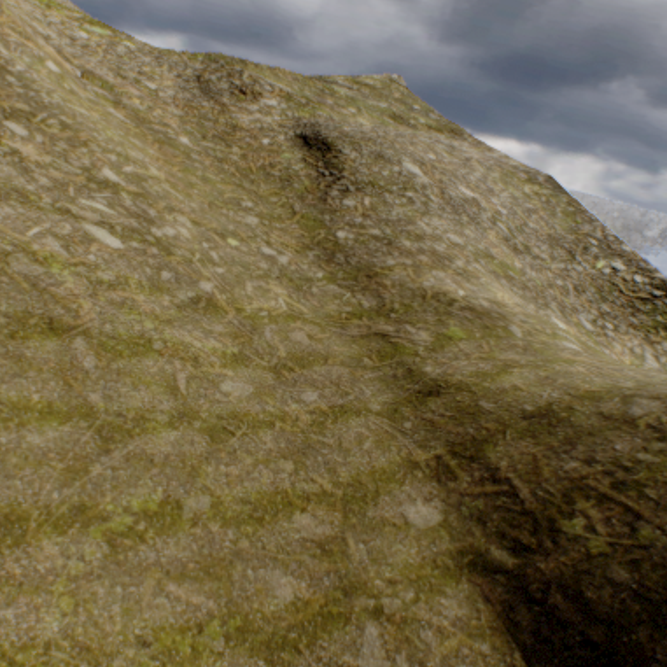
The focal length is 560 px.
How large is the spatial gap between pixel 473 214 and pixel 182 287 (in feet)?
77.7

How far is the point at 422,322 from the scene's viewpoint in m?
24.4

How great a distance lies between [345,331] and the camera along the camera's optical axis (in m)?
23.7

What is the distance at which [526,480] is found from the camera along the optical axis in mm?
16097

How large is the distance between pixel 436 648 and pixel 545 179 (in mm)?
46778

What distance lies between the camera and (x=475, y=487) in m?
16.2

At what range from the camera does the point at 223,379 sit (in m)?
18.5

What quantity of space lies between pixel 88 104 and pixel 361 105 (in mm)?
33912

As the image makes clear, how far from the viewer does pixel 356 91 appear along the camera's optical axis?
63857mm

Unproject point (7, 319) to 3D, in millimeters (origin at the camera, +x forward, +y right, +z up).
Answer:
(15708, -9461, 426)

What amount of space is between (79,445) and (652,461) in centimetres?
1521

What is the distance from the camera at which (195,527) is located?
542 inches

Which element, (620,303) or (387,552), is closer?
(387,552)

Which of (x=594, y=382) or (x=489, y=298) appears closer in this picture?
(x=594, y=382)

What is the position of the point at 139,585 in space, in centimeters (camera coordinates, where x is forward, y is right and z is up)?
(1218, -428, -551)

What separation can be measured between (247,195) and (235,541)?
2213cm

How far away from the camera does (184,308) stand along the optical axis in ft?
67.3

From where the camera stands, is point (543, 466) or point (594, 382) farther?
point (594, 382)

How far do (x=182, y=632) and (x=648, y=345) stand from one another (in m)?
35.6

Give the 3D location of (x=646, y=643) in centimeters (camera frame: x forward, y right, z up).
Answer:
(1253, 665, -659)

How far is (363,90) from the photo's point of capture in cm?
6595

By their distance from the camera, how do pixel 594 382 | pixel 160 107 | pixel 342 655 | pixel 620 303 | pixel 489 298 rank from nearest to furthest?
pixel 342 655 < pixel 594 382 < pixel 489 298 < pixel 160 107 < pixel 620 303

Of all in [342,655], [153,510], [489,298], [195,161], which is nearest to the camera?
[342,655]
